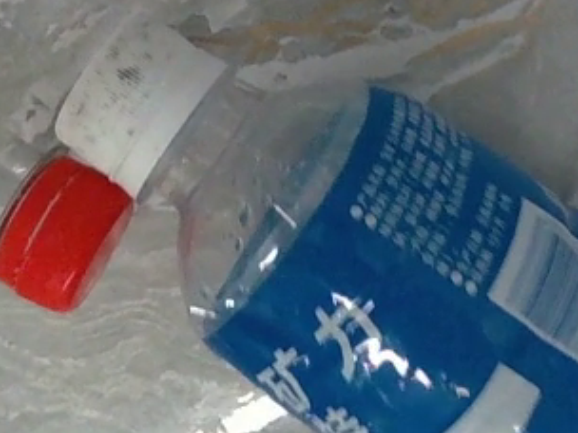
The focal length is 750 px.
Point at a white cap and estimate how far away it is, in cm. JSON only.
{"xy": [147, 78], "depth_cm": 13.0}
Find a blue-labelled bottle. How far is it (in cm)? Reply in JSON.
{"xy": [445, 320], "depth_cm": 11.8}
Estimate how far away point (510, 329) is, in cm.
11.9
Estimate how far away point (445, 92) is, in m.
0.17
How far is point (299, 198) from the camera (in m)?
0.12
